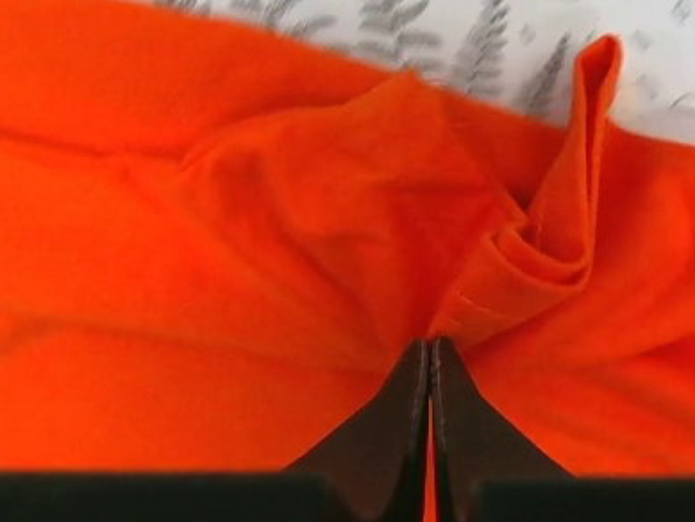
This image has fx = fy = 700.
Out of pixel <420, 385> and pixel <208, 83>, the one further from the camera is pixel <208, 83>.
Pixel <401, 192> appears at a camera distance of 17.8cm.
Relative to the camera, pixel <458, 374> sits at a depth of 11.9cm.
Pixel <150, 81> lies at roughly 19.0cm from the camera.
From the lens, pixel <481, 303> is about 16.4cm away.
